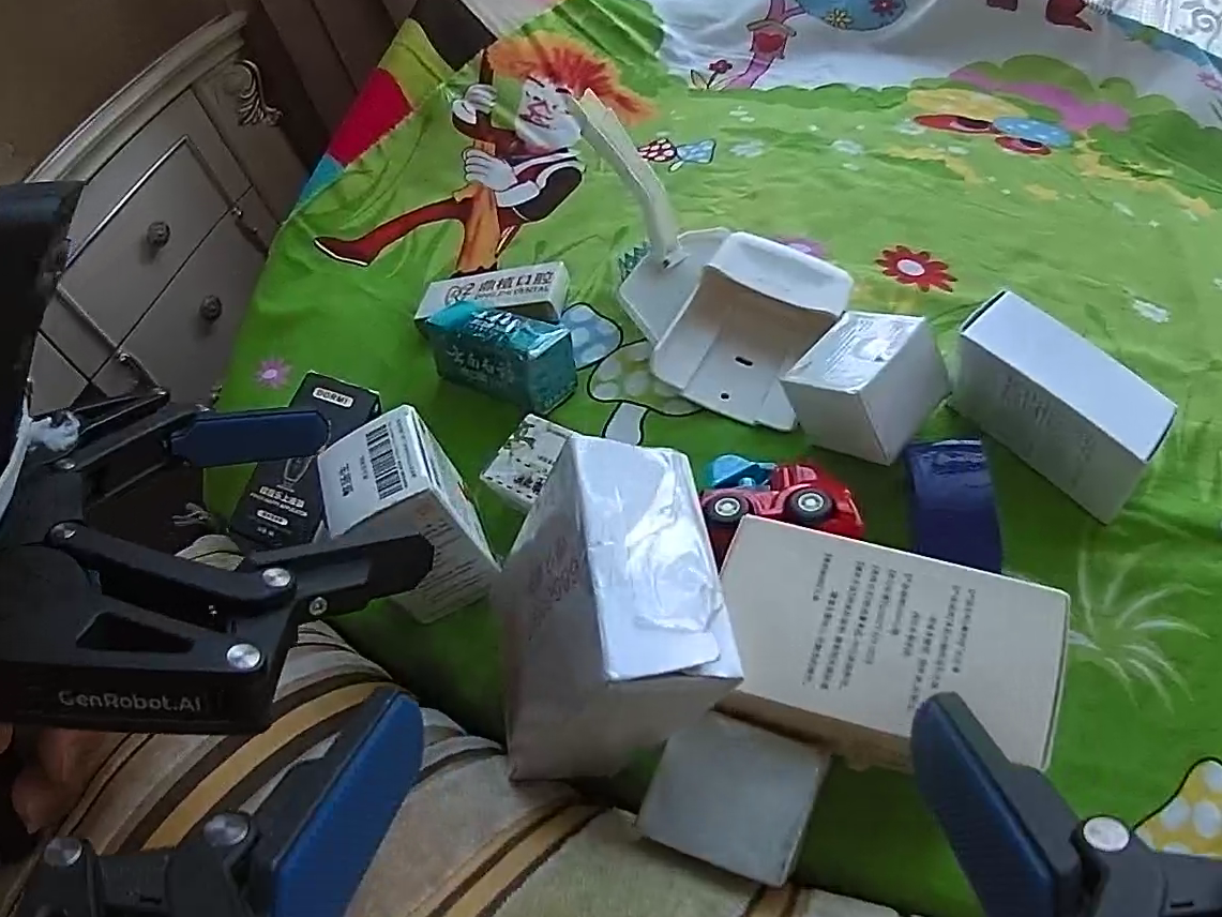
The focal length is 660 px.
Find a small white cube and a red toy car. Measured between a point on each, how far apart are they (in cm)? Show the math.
Small white cube: at (863, 391), depth ≈ 20.2 cm
Red toy car: at (798, 493), depth ≈ 20.2 cm
Gap in the image plane ≈ 3.9 cm
Depth gap = 20.2 − 20.2 = 0.0 cm
Straight-line distance = √(gap in the image plane² + depth gap²) = √(3.9² + 0.0²) = 3.9 cm
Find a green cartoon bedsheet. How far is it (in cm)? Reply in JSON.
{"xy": [1126, 183], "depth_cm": 30.8}
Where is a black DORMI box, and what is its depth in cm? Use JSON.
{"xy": [281, 512], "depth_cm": 23.2}
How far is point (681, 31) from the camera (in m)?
0.453
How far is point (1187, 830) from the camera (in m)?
0.149
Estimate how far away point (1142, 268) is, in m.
0.270
